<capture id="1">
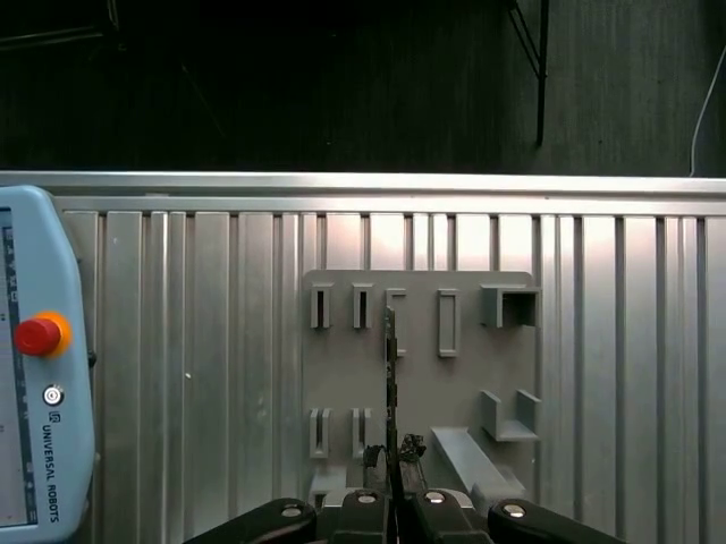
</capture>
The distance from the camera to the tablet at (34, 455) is 364 millimetres.
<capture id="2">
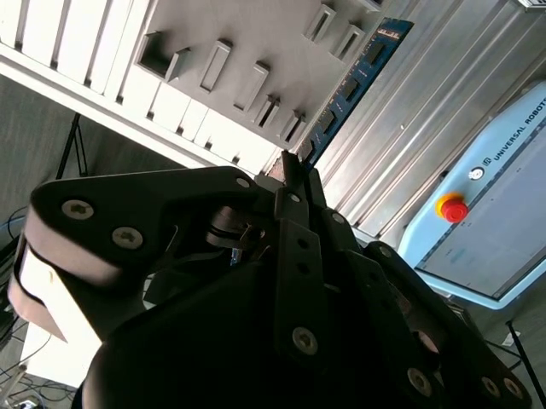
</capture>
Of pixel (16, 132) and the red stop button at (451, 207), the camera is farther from pixel (16, 132).
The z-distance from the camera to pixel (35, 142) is 1350 millimetres.
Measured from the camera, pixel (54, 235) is 70 millimetres away.
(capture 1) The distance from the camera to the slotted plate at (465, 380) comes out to 407 millimetres.
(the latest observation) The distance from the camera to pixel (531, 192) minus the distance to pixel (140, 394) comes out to 374 millimetres.
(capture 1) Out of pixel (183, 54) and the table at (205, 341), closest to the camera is the table at (205, 341).
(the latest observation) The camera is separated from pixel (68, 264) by 72 millimetres.
